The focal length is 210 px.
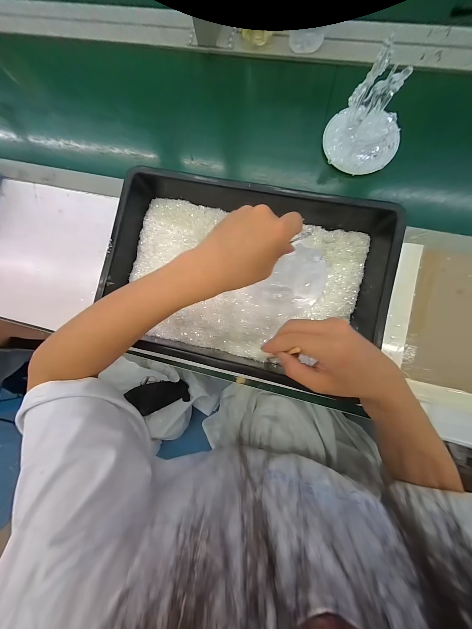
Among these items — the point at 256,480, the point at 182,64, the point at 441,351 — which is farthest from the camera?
the point at 441,351

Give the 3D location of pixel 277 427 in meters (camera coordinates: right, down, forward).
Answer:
(0.086, 0.235, 0.431)

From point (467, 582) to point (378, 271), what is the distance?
0.384 meters

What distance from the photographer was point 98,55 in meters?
0.486

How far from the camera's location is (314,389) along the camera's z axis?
0.228m

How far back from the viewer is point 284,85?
0.473 meters

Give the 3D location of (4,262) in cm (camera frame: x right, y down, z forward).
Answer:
(-54.1, -12.1, 48.2)

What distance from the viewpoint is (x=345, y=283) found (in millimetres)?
326

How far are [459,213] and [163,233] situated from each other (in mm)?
514

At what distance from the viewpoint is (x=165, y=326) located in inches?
13.94

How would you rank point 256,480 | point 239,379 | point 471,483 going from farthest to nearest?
point 471,483, point 239,379, point 256,480

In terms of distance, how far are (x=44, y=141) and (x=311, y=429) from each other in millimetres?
826

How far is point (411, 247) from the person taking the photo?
35.5cm

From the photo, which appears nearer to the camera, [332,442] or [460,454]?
[332,442]

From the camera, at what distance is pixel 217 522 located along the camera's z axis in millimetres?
228

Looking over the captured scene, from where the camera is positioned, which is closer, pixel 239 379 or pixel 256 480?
pixel 256 480

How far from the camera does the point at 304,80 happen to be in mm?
458

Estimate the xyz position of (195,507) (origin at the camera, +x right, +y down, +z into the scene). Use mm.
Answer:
(-47, 223, 239)

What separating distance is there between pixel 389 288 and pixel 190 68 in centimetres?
59.7

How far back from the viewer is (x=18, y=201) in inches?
16.89

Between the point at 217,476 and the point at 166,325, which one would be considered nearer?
the point at 217,476

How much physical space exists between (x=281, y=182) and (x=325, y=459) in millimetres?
529

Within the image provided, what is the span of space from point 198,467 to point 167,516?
0.078 meters
